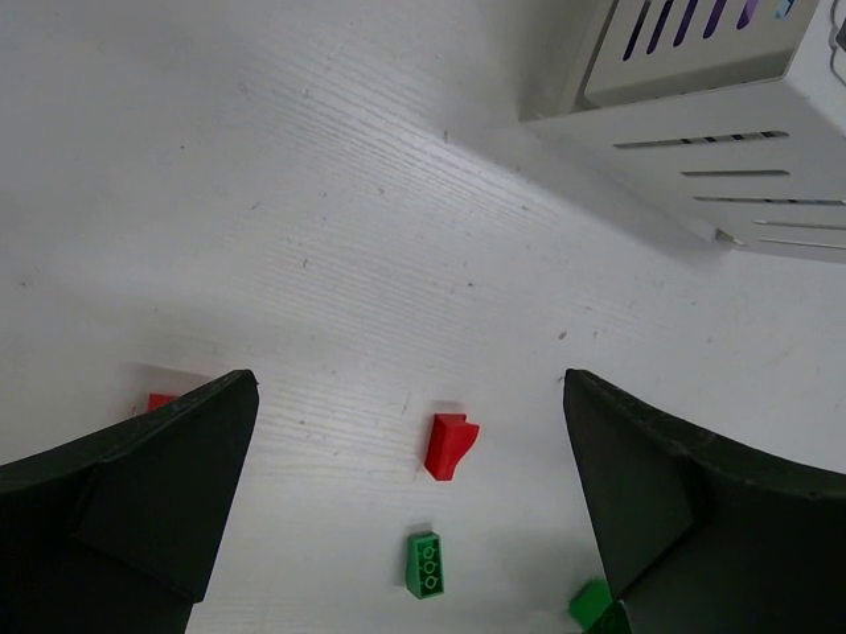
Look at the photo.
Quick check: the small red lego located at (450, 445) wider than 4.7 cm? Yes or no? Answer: No
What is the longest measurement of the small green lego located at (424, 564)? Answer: About 3.6 cm
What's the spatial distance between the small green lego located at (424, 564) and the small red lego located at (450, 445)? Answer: About 7.4 cm
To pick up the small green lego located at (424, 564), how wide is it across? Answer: About 2.0 cm
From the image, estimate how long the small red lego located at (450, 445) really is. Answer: About 3.7 cm
